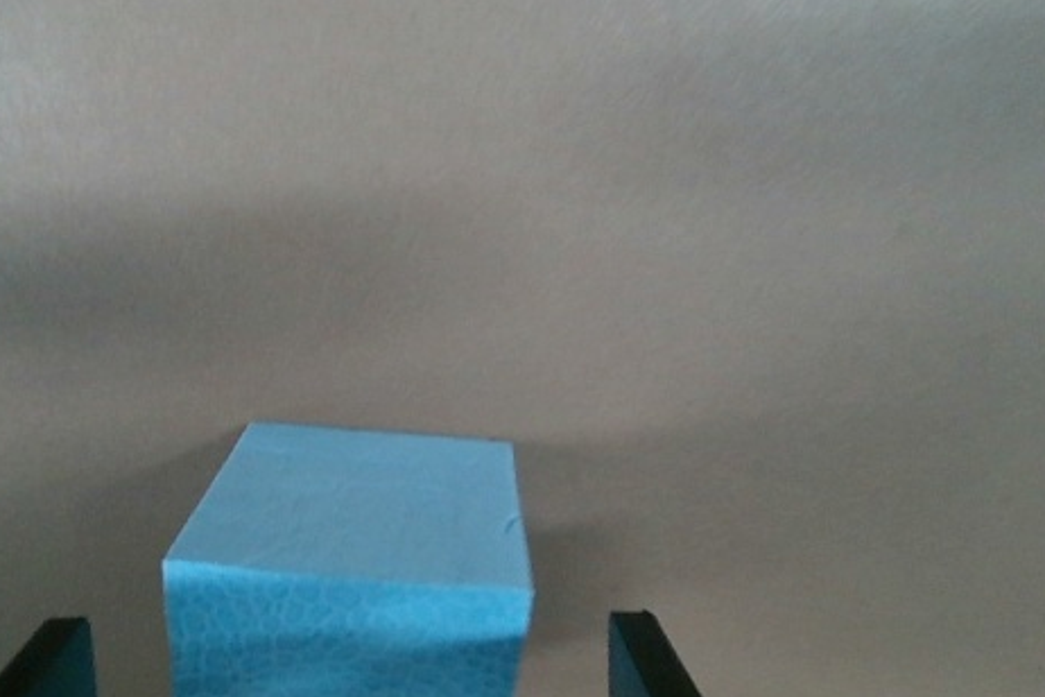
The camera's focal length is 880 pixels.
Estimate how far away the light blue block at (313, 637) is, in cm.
14.2
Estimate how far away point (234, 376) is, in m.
0.192
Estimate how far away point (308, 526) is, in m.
0.151
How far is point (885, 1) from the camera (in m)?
0.168
